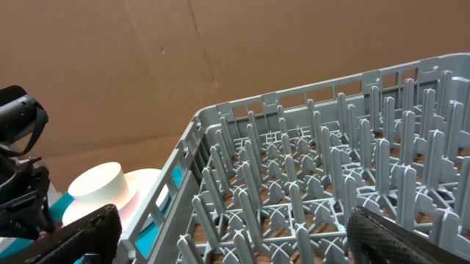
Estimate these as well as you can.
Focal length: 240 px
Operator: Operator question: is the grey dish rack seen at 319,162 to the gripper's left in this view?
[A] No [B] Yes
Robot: A
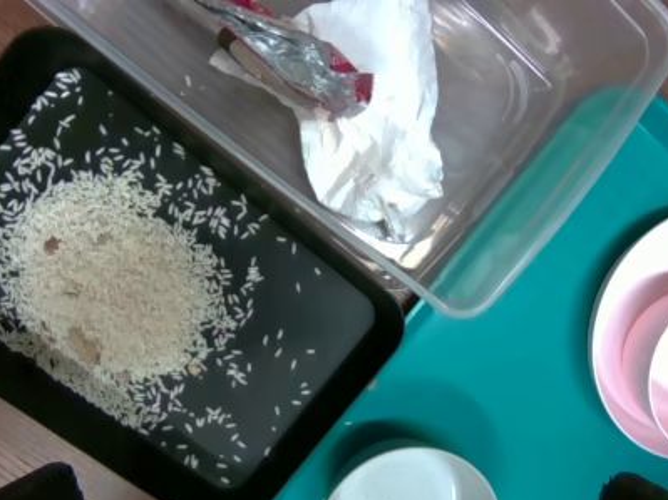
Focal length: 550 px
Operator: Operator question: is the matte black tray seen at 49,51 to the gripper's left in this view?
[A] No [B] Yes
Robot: B
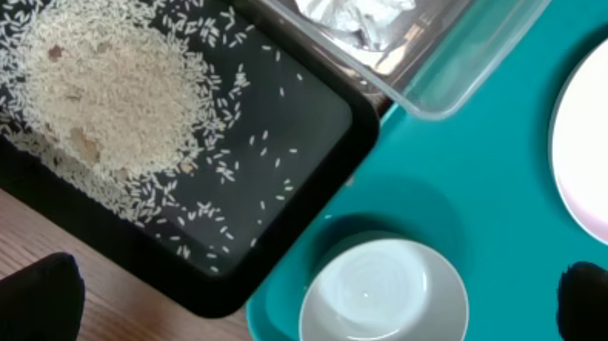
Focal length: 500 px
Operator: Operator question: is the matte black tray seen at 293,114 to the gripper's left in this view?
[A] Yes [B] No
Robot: A
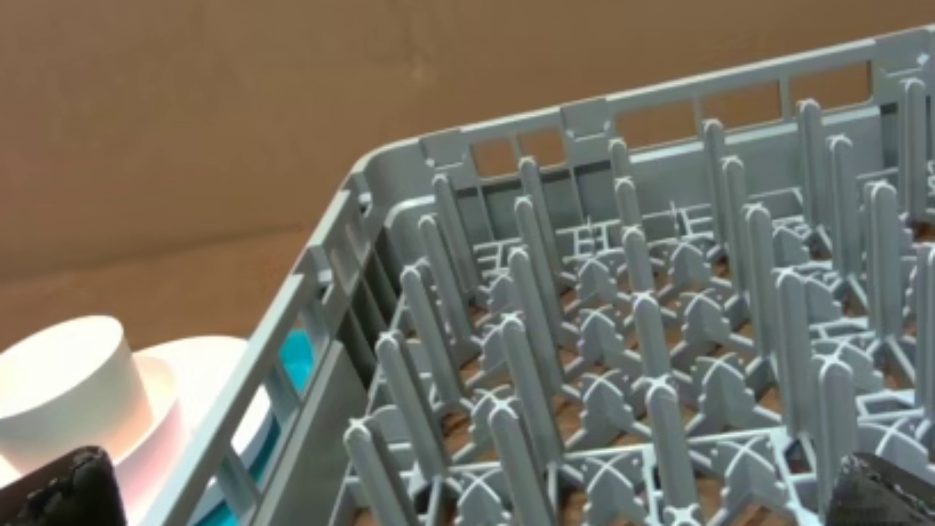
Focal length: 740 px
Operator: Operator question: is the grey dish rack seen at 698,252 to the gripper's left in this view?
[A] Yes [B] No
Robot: B
